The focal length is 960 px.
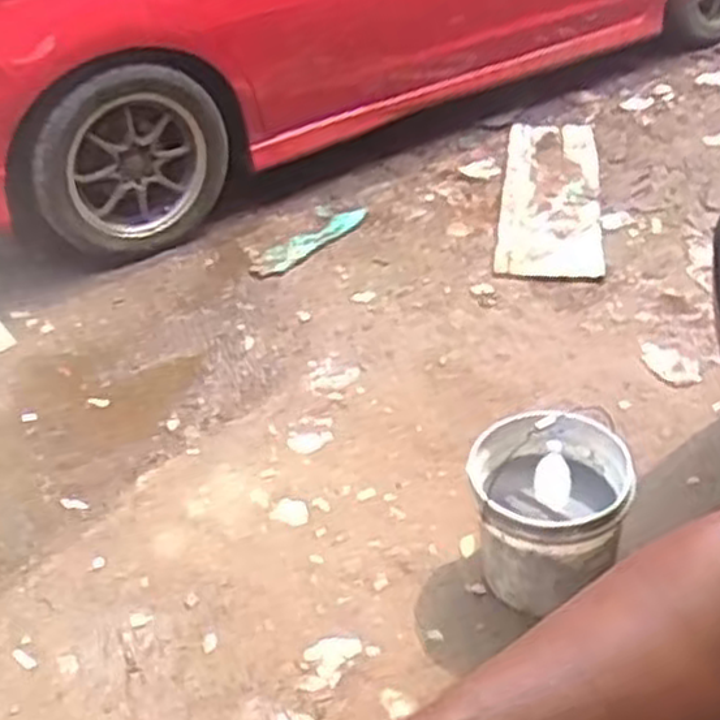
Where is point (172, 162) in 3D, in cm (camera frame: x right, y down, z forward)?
(-52.3, -55.2, 268.6)

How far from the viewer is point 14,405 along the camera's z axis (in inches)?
91.27

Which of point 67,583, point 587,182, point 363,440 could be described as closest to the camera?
point 67,583

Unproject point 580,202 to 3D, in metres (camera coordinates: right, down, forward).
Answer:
(0.628, -0.450, 2.781)

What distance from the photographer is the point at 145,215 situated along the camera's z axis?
2693 mm

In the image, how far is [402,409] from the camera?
6.936ft

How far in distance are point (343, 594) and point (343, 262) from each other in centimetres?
114.4

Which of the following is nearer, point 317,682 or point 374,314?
point 317,682

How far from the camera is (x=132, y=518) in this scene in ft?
6.248

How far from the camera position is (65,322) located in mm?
2556

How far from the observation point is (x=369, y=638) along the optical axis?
1.636 metres

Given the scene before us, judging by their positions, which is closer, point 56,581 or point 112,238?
point 56,581

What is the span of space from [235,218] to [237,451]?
0.976 meters

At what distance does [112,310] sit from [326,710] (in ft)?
4.552

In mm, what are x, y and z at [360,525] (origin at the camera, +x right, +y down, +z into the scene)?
(0, 316, 1842)

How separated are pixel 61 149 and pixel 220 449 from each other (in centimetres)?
91.2

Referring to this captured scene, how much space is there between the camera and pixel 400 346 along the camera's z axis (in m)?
2.319

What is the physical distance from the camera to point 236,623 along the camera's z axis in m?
1.671

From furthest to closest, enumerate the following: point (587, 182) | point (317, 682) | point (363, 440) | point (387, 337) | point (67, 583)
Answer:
point (587, 182) → point (387, 337) → point (363, 440) → point (67, 583) → point (317, 682)

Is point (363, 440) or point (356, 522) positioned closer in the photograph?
point (356, 522)

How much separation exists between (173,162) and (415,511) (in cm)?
134.1

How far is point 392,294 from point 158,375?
627mm

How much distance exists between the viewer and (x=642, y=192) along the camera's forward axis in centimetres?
282.4
